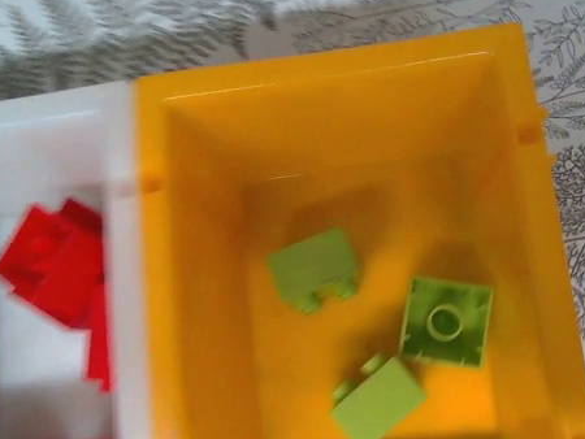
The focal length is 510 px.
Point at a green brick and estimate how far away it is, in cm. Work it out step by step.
Pixel: (449, 313)
Edges: (404, 316), (487, 328)
Apparent span = √((487 - 404)² + (328 - 316)²) = 84 px
True span ≈ 3.1 cm
Distance from the camera = focal length · true span / apparent span = 510 · 3.1 / 84 = 18.8 cm
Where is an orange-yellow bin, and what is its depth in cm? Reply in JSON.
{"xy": [408, 144], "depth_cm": 20.2}
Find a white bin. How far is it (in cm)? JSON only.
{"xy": [9, 391], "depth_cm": 22.7}
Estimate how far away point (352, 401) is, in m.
0.18
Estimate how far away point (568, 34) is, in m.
0.23
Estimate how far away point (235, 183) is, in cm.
21.4
